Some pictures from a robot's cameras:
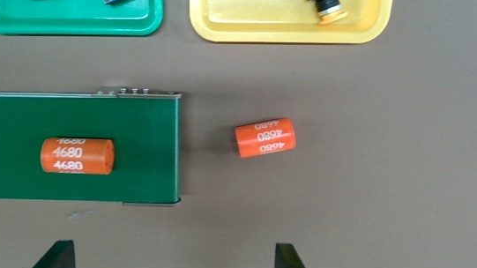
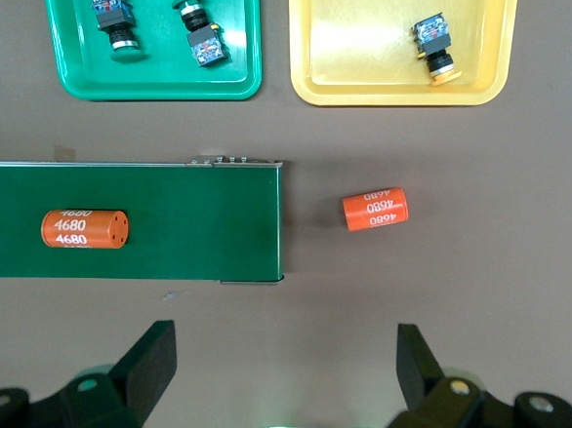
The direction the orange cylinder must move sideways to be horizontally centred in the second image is right.
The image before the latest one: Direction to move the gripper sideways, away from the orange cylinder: right.
